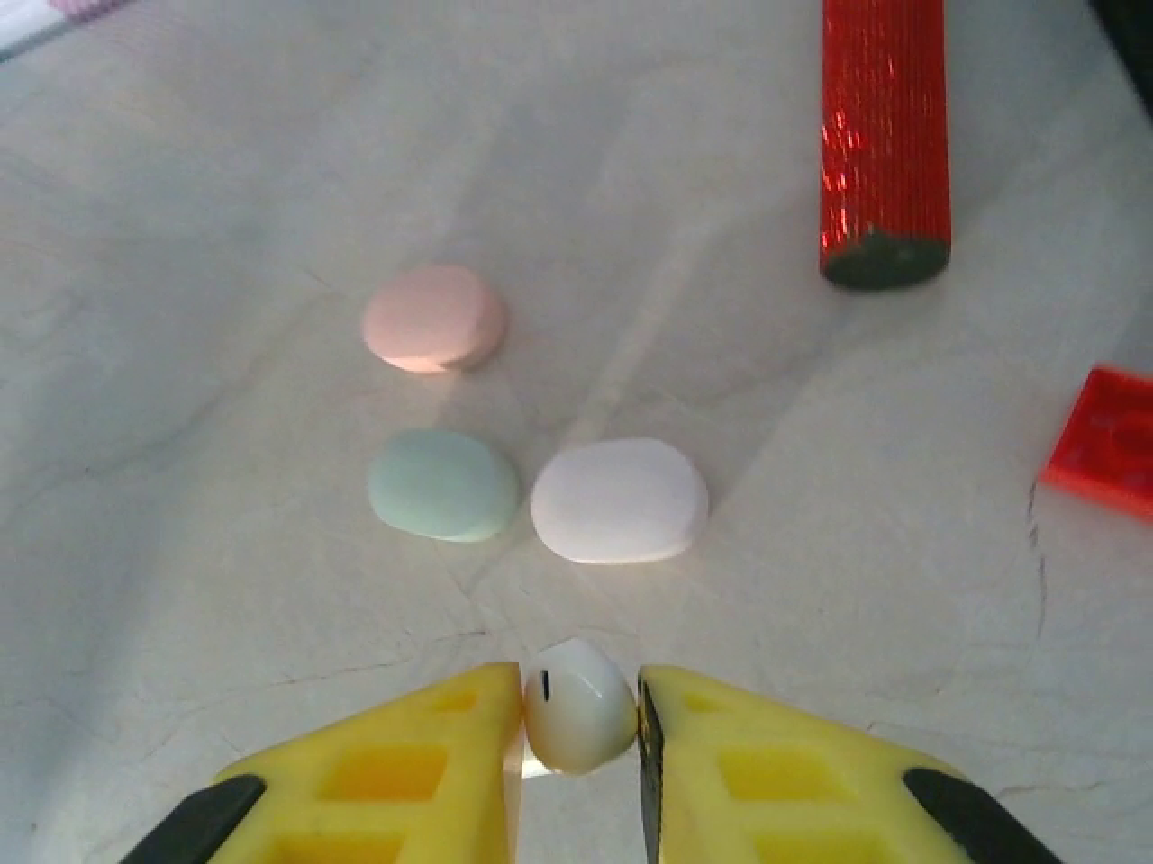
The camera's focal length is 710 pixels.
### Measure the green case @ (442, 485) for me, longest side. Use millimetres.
Approximately 62 millimetres.

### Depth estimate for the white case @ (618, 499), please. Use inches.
Approximately 9.2 inches.

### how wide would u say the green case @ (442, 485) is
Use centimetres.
Approximately 4.0 centimetres.

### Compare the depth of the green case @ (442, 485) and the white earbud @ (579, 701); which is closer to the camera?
The white earbud.

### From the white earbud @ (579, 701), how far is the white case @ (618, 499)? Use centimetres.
Approximately 14.8 centimetres.

